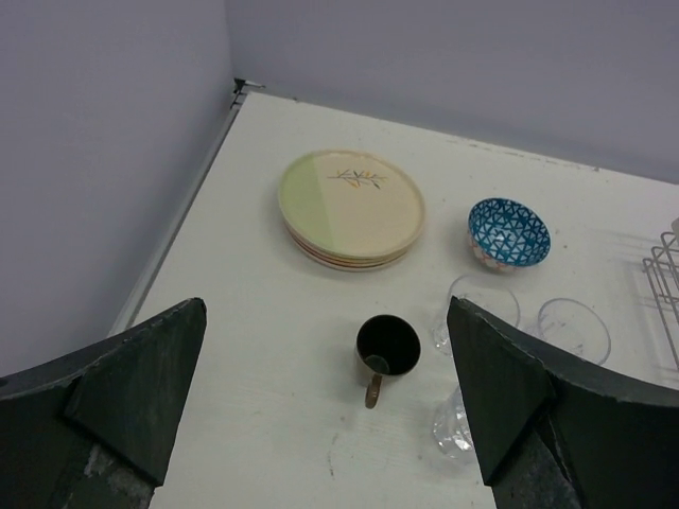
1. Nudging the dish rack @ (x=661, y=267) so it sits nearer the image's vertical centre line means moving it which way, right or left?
left
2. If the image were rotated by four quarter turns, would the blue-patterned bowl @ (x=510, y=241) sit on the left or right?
right
